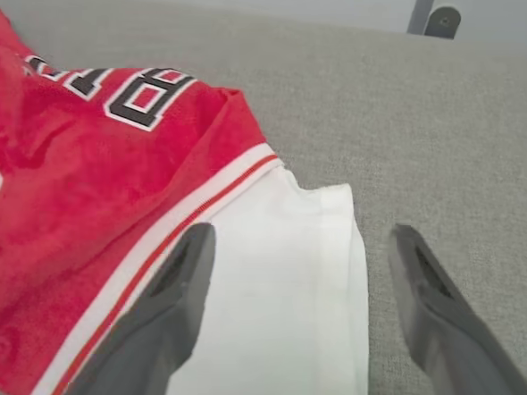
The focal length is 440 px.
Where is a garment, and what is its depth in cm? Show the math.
Pixel: (12, 177)
Edges: (4, 391), (114, 69)
Size in the image = √((114 - 4)² + (391 - 69)²) = 340 px
Real size ≈ 16.2 cm
Depth = focal length · real size / size in the image = 440 · 16.2 / 340 = 21.0 cm
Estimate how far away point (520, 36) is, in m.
0.621
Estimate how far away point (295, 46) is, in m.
0.354
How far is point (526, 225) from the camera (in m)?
0.262
